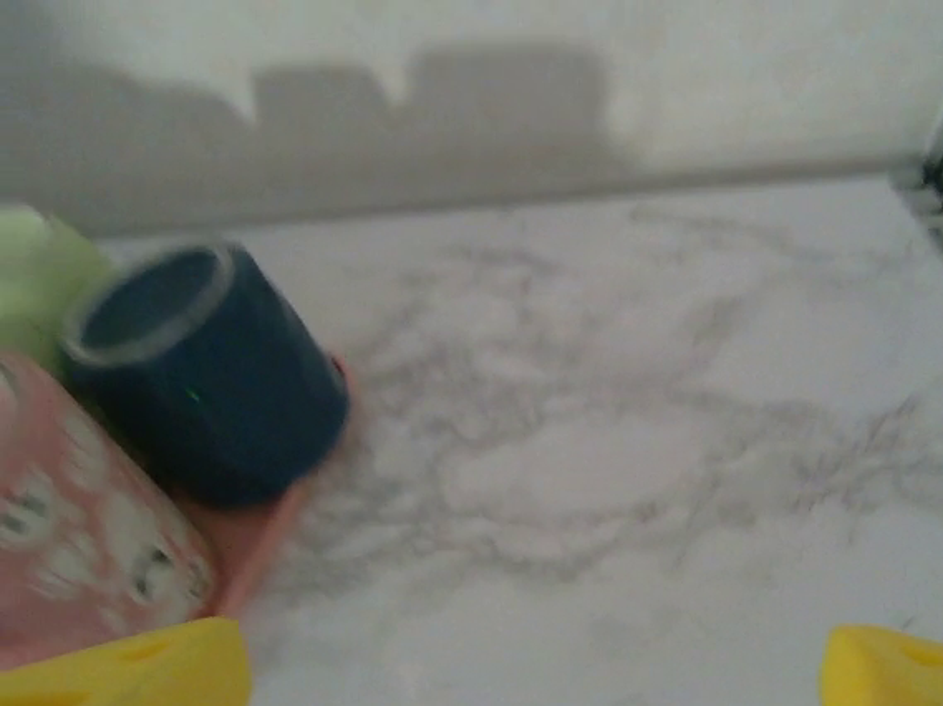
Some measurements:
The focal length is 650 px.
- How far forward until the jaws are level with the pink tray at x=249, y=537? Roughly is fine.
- Approximately 16 centimetres.
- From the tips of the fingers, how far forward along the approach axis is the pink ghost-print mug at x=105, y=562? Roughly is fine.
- Approximately 9 centimetres.
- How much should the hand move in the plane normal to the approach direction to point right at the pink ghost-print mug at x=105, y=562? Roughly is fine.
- Left 14 centimetres / down 6 centimetres.
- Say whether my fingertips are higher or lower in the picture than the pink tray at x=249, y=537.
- Lower.
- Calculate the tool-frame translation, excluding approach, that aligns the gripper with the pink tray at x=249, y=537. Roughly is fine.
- Left 13 centimetres / down 10 centimetres.
